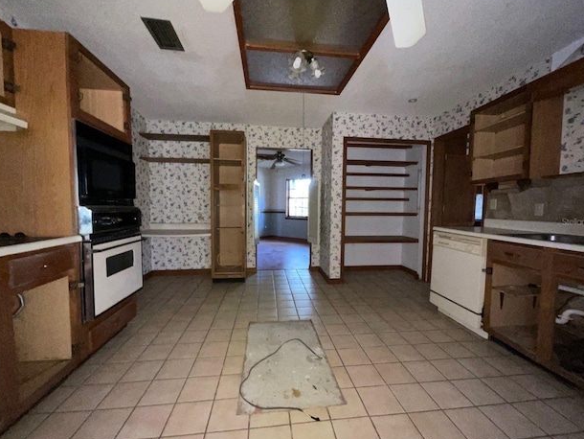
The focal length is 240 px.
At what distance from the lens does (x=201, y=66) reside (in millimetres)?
2267

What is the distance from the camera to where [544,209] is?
2.11 meters

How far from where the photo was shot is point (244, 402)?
53.6 inches

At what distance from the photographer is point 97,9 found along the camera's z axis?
5.37 ft

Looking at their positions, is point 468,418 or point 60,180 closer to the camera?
point 468,418

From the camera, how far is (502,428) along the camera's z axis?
3.91 feet

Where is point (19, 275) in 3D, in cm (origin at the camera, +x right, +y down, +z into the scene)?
(-139, 29, 123)

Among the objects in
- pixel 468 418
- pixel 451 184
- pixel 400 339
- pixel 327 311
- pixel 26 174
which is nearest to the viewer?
pixel 468 418

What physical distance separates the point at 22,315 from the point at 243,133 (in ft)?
9.52

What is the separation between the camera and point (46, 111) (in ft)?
4.99

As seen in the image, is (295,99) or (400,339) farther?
(295,99)

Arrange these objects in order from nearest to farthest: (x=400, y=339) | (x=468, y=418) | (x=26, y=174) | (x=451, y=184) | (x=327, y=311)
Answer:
(x=468, y=418), (x=26, y=174), (x=400, y=339), (x=327, y=311), (x=451, y=184)

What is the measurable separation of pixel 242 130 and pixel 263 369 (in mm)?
3396

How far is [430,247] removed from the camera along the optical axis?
3493 millimetres

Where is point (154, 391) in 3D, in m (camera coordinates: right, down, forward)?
(-0.84, 1.06, 1.46)

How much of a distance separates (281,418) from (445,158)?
3.71 metres

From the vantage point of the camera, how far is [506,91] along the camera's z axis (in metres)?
2.44

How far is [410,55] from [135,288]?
3.15 m

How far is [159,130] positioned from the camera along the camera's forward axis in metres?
3.85

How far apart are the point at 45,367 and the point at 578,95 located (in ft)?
14.3

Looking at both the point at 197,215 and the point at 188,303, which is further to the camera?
the point at 197,215

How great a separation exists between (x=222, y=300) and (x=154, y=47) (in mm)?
2607

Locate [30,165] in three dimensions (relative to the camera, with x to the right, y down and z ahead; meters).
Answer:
(-1.65, -0.34, 1.52)
